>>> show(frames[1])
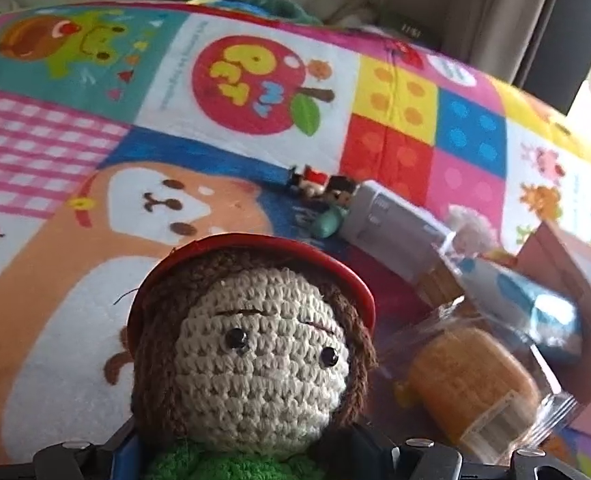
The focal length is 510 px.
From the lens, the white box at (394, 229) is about 14 inches away.
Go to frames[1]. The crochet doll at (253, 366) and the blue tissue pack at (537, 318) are 9 inches apart.
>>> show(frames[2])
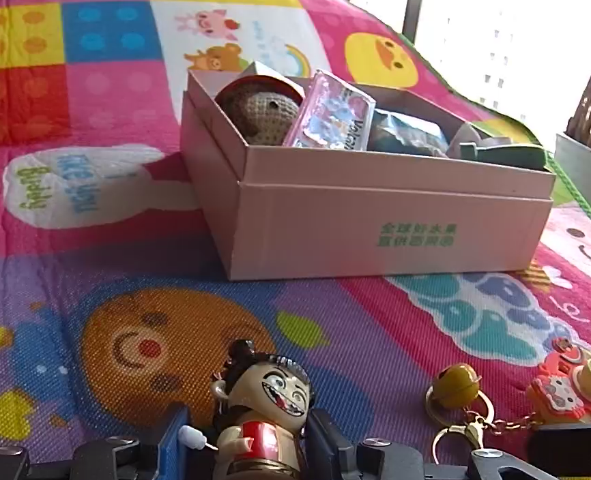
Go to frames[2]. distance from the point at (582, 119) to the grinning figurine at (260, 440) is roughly 69 inches
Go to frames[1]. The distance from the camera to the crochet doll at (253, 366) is 4 inches.
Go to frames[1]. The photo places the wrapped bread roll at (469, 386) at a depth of 9 inches.
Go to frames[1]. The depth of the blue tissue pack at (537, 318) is 11 inches.
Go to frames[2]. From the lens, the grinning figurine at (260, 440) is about 5 inches away.
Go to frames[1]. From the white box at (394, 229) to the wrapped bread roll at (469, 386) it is 6 inches.
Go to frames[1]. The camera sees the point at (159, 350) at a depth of 5 inches.
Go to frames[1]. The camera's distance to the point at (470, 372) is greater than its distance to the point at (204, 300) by 4 inches.
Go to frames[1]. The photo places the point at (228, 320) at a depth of 5 inches.
